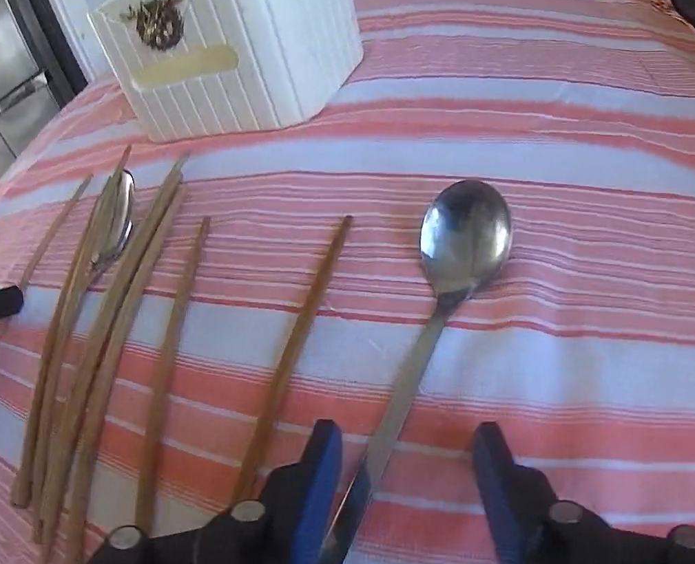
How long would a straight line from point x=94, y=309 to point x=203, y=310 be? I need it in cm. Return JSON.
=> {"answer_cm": 7.7}
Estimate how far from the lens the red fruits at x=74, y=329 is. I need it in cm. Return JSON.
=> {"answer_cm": null}
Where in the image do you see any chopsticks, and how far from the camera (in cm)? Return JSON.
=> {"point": [102, 324], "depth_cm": 18.5}
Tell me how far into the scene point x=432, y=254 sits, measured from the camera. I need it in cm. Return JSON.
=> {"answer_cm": 15.2}
